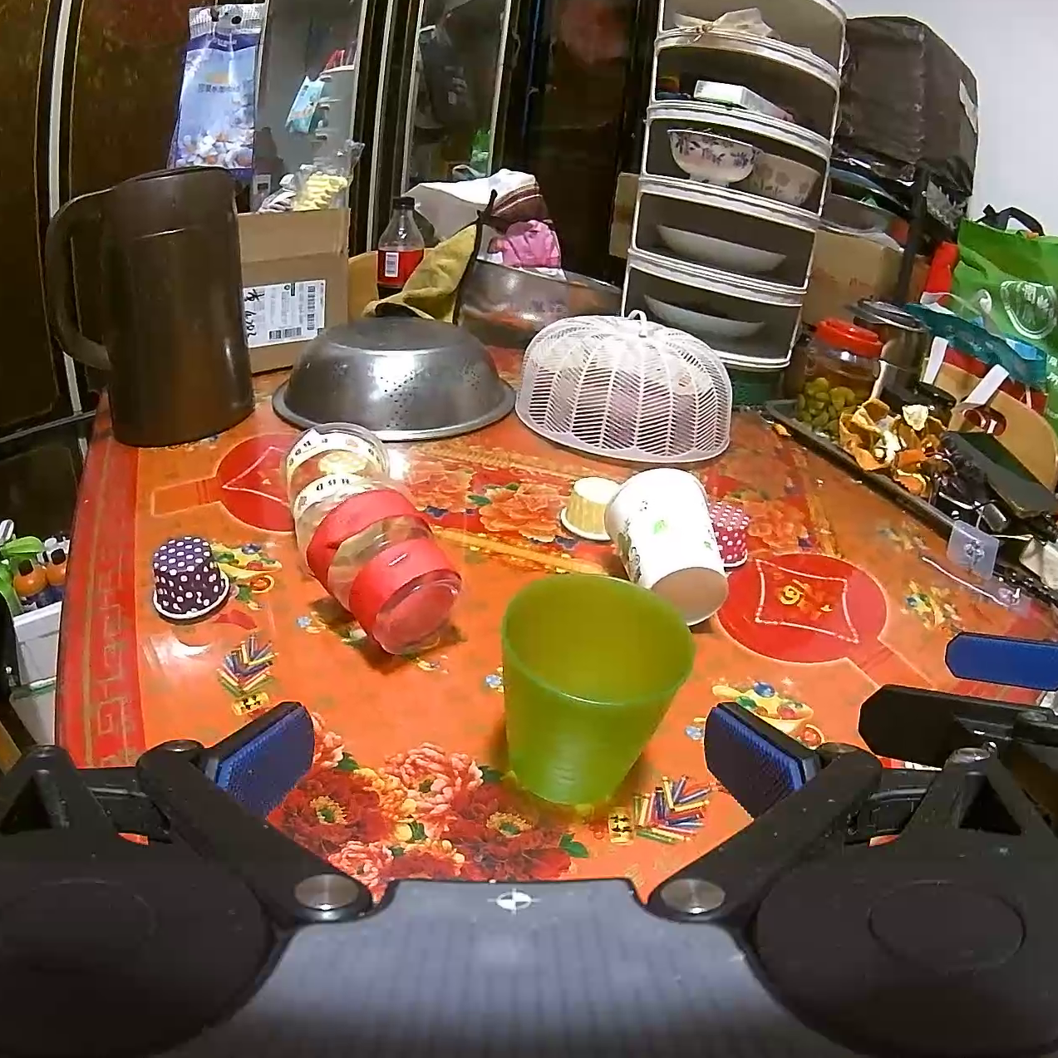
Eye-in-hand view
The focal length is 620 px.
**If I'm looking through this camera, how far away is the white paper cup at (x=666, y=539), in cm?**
Roughly 34.7 centimetres from the viewpoint.

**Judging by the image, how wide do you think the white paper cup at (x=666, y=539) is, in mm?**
I'd put it at 60 millimetres.

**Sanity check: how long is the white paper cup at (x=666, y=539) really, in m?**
0.099 metres, roughly.

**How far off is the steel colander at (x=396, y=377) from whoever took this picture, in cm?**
Roughly 55.0 centimetres.

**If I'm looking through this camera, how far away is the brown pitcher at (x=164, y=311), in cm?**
Depth: 46.0 centimetres.

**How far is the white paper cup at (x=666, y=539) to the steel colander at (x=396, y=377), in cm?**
I get 32.3 centimetres.

